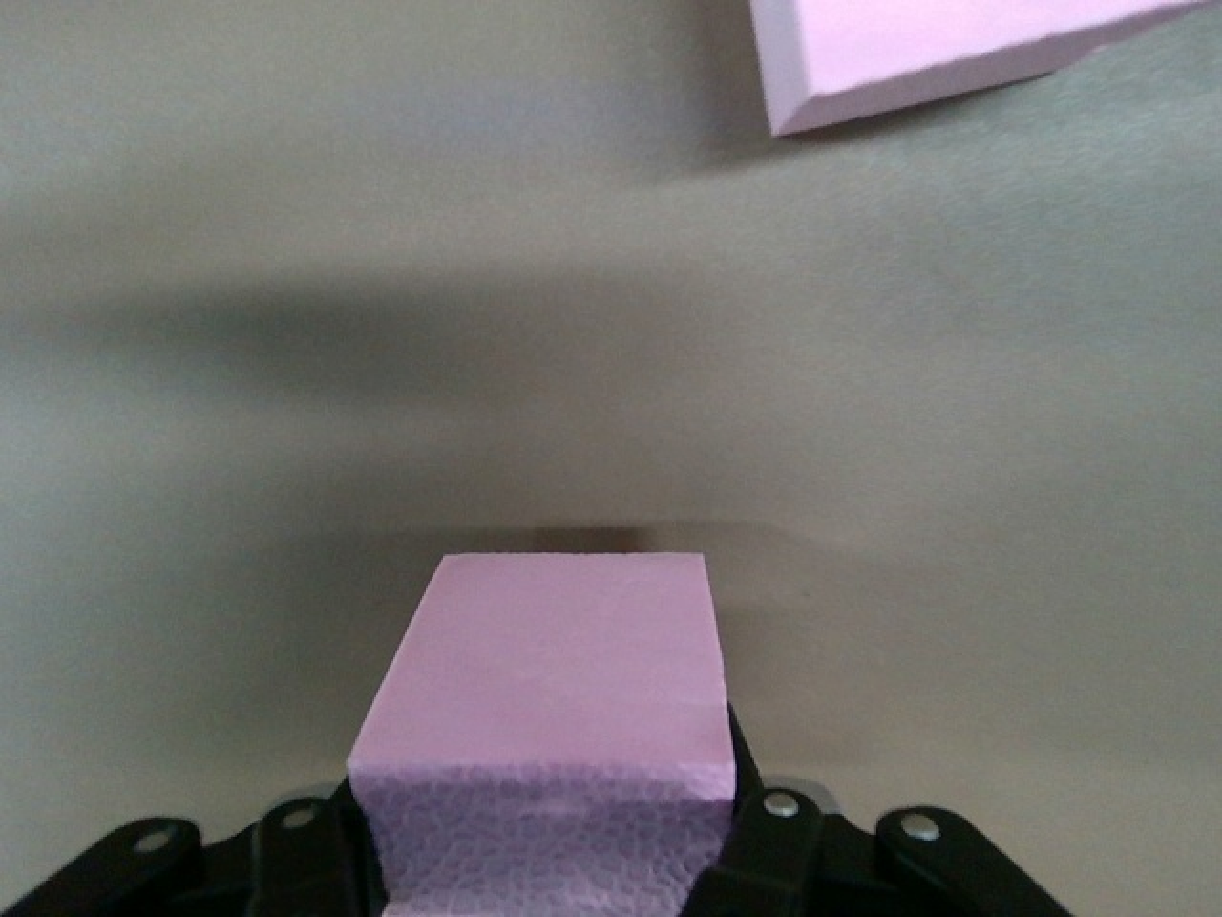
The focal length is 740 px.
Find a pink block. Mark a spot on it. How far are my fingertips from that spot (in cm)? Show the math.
Where the fingertips would meet: pixel (567, 730), depth ≈ 16.4 cm
Pink block: pixel (541, 765), depth ≈ 10.6 cm
Forward = object depth − fingertip depth = 10.6 − 16.4 = -5.8 cm
Right of the fingertips ≈ 0.0 cm
Down from the fingertips ≈ -1.6 cm
Total distance = √(forward² + right² + down²) = √((-5.8)² + 0.0² + (-1.6)²) = 6.0 cm
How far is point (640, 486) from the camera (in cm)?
18.4
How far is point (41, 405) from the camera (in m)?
0.199
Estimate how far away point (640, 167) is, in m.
0.158
